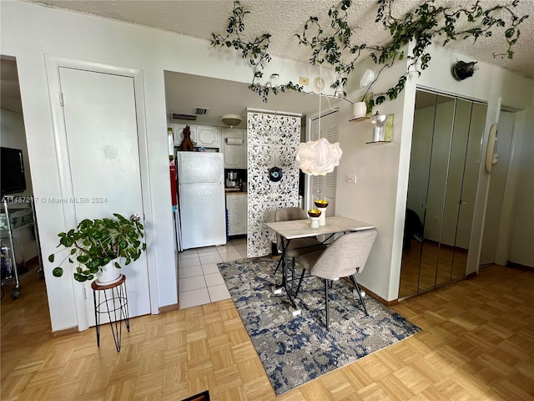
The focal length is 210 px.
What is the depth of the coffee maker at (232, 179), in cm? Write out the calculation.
Endpoints: (232, 170), (232, 188)
Real size ≈ 35.5 cm
Size in pixels = 188 - 170 = 18 px
Distance = focal length × real size / size in pixels = 210 × 35.5 / 18 = 414.2 cm
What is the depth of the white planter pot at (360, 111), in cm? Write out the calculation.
Endpoints: (359, 101), (359, 118)
Real size ≈ 16.9 cm
Size in pixels = 118 - 101 = 17 px
Distance = focal length × real size / size in pixels = 210 × 16.9 / 17 = 208.8 cm
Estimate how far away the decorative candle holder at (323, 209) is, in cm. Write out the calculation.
Endpoints: (318, 199), (324, 225)
Real size ≈ 26.6 cm
Size in pixels = √((324 - 318)² + (225 - 199)²) = 27 px
Distance = focal length × real size / size in pixels = 210 × 26.6 / 27 = 206.9 cm
